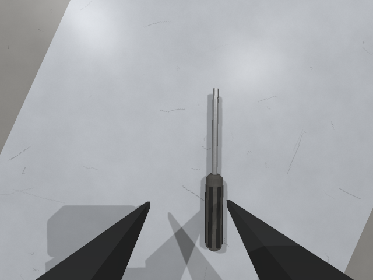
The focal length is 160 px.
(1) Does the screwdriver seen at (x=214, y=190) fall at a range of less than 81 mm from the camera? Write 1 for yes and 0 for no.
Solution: 0
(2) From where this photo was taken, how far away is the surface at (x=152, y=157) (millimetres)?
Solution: 153 mm
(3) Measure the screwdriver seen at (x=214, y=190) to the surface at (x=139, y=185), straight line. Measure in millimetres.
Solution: 70 mm
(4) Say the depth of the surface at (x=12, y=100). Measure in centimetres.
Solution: 14.9 cm
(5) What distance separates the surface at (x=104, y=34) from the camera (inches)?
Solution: 5.9 in
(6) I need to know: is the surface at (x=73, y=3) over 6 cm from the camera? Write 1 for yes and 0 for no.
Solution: 1
